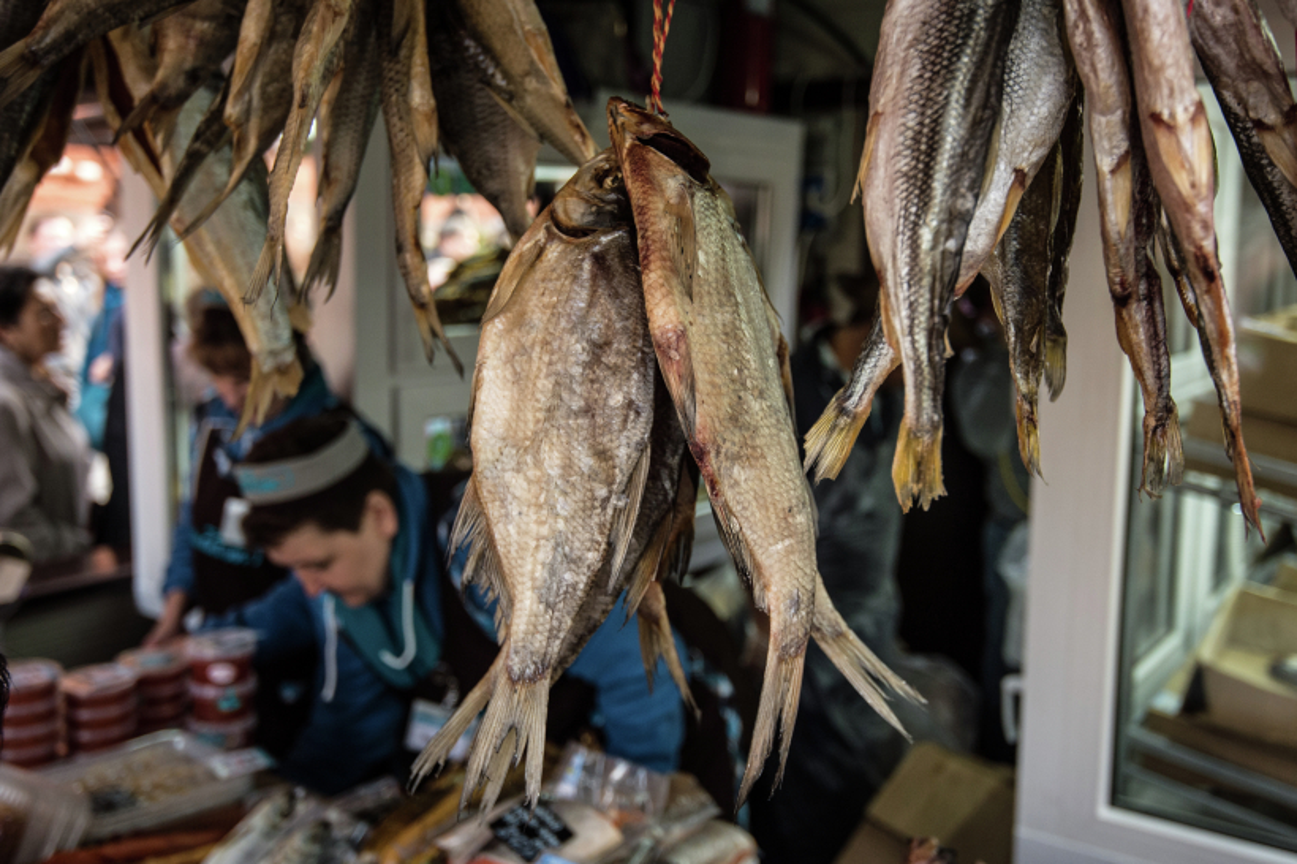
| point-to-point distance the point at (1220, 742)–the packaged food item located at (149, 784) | 102.3 cm. |
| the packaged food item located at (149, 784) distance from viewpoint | 116.2 cm. |
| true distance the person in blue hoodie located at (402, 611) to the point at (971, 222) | 101.3 cm. |
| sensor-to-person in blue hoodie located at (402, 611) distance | 144.2 cm. |
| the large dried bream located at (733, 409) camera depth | 62.2 cm. |
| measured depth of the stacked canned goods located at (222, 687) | 131.1 cm. |
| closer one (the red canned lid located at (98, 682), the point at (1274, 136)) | The point at (1274, 136). |
